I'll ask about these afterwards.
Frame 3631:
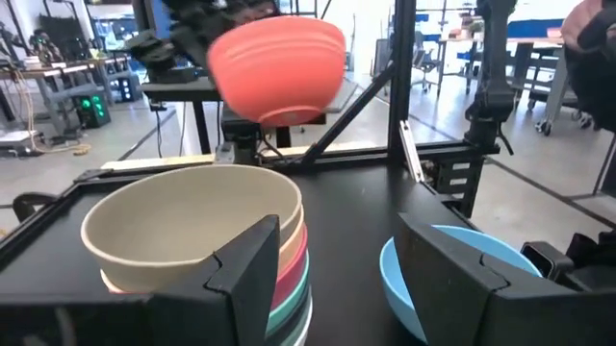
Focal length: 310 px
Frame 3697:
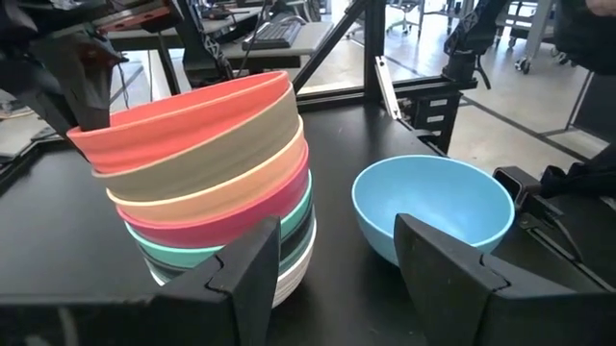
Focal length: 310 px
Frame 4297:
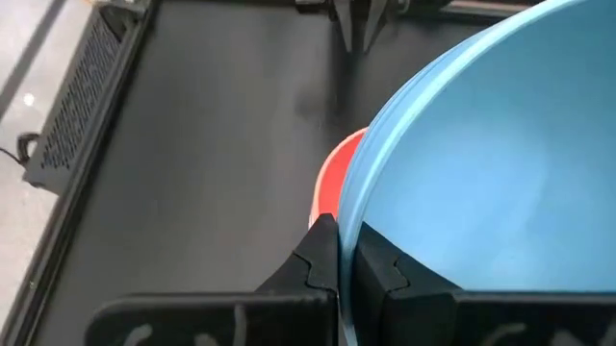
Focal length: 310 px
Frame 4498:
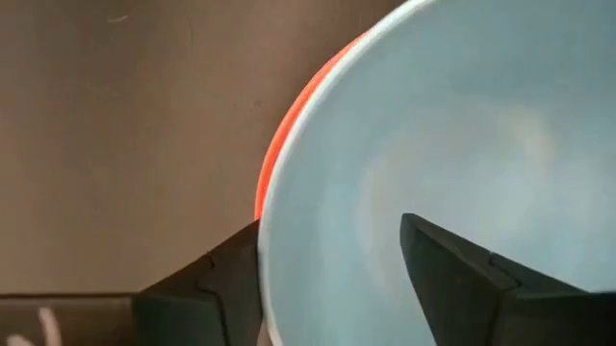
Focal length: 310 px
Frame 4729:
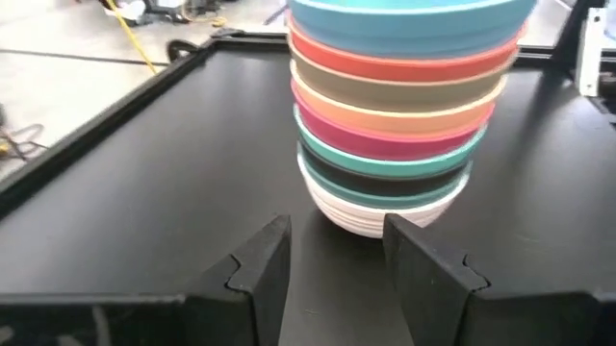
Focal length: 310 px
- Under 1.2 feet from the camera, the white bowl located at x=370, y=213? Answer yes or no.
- yes
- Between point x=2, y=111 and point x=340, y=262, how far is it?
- 10 feet
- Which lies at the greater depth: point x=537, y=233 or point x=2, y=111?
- point x=2, y=111
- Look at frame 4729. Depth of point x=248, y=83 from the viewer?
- 2 feet
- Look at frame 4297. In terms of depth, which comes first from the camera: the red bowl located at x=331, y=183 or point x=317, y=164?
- the red bowl located at x=331, y=183
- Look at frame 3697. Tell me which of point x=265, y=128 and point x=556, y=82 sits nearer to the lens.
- point x=265, y=128
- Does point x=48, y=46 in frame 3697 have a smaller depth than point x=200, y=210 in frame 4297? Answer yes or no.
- yes
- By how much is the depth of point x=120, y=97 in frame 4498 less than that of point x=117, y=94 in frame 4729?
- 7 feet
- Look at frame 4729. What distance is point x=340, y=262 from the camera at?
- 1 foot
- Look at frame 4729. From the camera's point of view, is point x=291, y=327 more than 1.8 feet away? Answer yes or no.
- no
